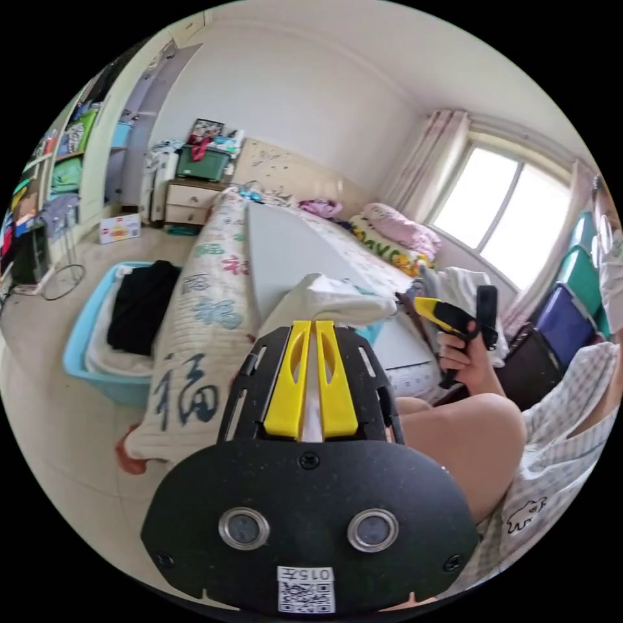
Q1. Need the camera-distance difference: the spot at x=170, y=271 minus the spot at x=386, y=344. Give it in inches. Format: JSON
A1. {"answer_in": 5.3}

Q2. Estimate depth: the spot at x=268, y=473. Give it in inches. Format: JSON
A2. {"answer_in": 1.6}

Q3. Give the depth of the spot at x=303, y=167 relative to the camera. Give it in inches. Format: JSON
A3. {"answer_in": 67.2}

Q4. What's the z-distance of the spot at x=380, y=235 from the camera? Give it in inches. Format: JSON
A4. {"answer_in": 62.2}

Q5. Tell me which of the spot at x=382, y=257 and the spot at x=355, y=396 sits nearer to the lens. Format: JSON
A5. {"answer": "spot at x=355, y=396"}

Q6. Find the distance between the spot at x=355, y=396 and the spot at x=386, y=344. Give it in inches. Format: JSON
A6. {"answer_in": 14.1}

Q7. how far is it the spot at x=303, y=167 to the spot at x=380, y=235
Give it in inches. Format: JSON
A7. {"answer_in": 48.9}

